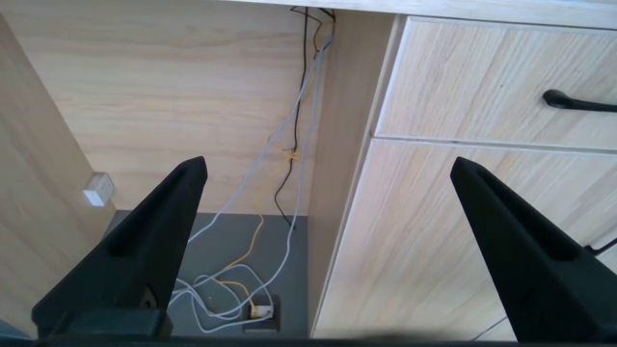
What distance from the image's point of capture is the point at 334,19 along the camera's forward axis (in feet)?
2.289

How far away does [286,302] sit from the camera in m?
1.047

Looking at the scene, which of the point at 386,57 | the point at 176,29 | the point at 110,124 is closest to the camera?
the point at 386,57

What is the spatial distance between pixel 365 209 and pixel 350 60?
0.686 ft

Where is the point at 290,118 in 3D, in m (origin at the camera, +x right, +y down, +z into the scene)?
(-0.051, -0.192, 0.908)

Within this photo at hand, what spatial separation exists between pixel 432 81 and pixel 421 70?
0.016m

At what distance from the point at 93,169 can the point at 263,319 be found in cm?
73.1

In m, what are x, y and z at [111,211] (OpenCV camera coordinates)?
(-0.693, 0.081, 1.155)

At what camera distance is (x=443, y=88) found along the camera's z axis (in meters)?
0.295

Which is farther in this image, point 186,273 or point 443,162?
point 186,273

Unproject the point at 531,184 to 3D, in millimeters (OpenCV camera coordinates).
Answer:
(263, -5, 391)

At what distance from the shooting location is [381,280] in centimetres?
57.8

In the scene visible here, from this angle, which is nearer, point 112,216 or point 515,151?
point 515,151

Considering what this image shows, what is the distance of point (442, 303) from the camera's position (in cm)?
64.4

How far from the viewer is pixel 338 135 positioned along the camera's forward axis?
1.726ft

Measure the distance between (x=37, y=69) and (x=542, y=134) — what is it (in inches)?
41.72

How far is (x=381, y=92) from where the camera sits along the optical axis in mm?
302

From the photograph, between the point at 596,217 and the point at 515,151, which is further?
the point at 596,217

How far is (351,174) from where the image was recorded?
40.4cm

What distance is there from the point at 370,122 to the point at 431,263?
30.5 cm

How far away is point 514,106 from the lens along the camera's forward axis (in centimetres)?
31.0

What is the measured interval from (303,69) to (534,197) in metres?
0.573

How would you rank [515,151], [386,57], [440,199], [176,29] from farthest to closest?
[176,29] → [440,199] → [515,151] → [386,57]
